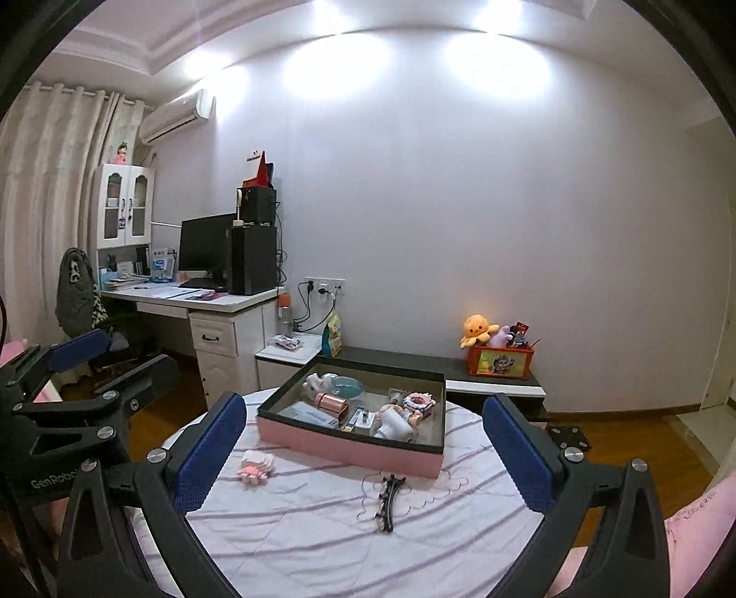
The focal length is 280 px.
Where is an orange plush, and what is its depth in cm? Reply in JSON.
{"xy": [476, 329], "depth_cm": 129.6}
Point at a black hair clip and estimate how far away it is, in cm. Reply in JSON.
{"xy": [384, 515], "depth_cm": 26.6}
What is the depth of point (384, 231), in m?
1.46
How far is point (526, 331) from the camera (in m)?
1.35
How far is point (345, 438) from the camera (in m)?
0.35
